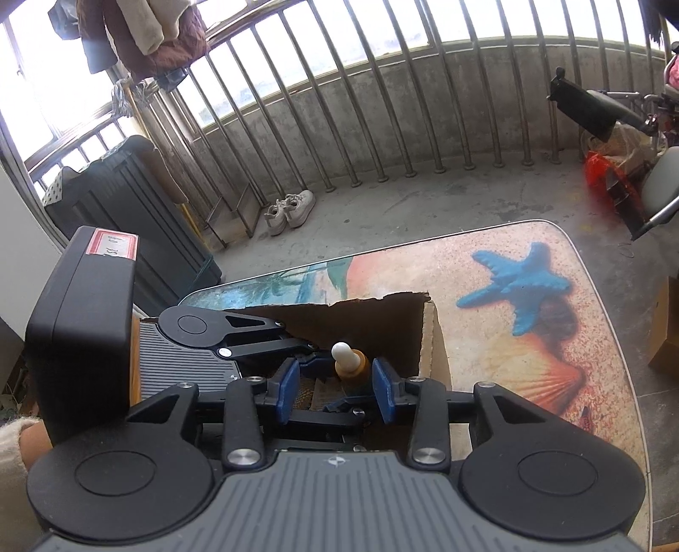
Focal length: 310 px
[request] How far is the spot at pixel [511, 60] from where the picture was taken, in cm? Tell me briefly.
[reply] The distance from the camera to the spot at pixel [511, 60] is 92.8 cm.
[request] please estimate depth for the box at [382, 314]
Answer in cm. Tell me briefly.
[reply] Measured from the camera, the box at [382, 314] is 18.4 cm away.
[request] Point to a bottle, then give the depth in cm.
[reply] [349, 363], 17.1 cm
